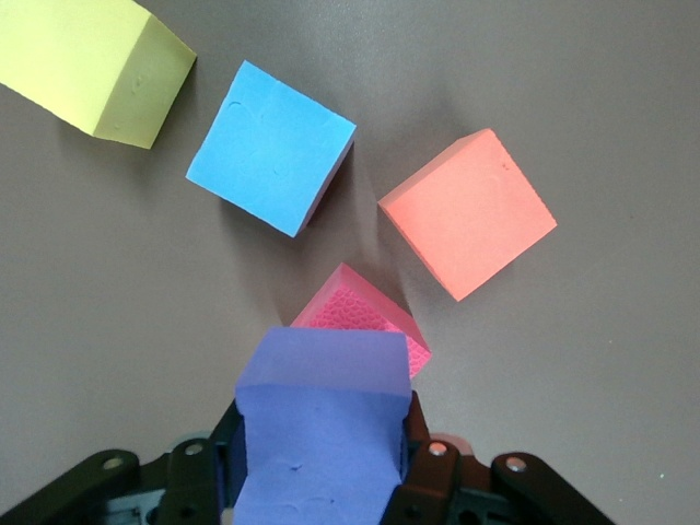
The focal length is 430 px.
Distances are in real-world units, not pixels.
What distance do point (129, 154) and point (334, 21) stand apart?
0.476 feet

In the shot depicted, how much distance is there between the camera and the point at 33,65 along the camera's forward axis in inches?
7.41

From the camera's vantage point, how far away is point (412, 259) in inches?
10.58

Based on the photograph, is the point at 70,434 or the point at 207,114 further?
the point at 70,434

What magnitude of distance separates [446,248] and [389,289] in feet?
0.24

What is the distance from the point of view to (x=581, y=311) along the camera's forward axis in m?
0.28

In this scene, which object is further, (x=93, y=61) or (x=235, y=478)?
(x=93, y=61)

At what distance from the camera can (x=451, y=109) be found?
0.831ft

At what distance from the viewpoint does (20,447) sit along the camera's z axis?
0.29 m

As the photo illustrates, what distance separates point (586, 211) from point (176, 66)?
257 millimetres

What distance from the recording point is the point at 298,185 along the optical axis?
20.2 cm

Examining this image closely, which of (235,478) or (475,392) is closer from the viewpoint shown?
(235,478)

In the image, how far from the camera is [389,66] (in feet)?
0.81

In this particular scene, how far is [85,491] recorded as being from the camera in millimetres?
95

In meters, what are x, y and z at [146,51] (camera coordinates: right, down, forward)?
(-0.098, -0.102, 0.199)

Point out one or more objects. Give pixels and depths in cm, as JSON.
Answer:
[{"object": "yellow block", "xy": [93, 66], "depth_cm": 18.9}, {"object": "purple block", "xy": [323, 421], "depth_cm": 13.4}, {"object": "red-pink block", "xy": [366, 318], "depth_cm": 21.1}, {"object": "orange block", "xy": [468, 211], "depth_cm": 20.4}, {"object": "light blue block", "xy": [271, 146], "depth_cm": 19.8}]

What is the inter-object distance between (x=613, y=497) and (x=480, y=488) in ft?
0.89

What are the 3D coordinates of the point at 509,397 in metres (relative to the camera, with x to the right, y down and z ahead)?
(0.106, 0.089, 0.287)
